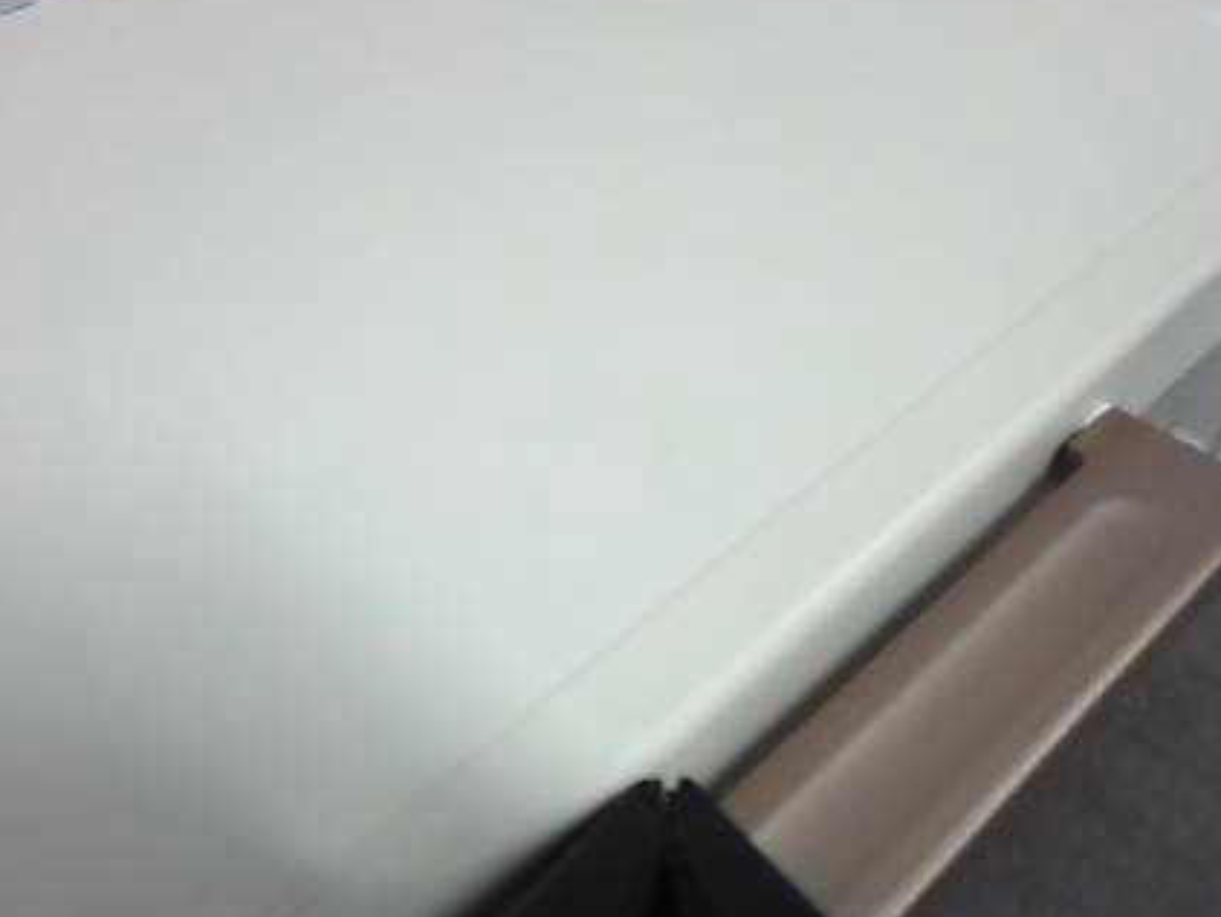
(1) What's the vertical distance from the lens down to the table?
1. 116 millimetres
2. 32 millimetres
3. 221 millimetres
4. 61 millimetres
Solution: 1.
